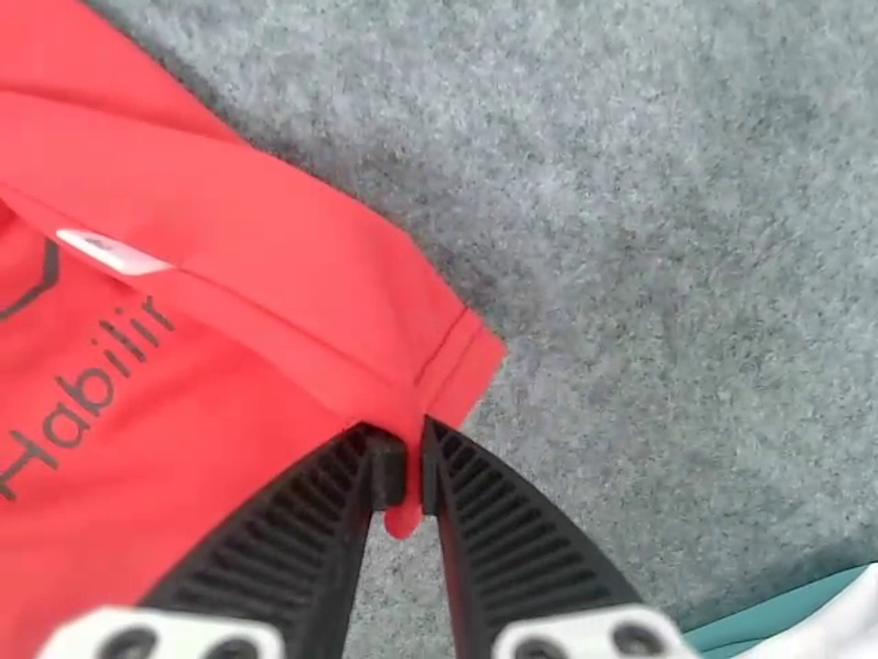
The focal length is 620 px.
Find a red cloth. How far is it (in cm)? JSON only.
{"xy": [159, 391], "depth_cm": 17.8}
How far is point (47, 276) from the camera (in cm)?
16.7
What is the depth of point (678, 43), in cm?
18.6
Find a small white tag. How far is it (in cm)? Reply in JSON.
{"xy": [120, 257], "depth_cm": 15.1}
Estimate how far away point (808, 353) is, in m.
0.218
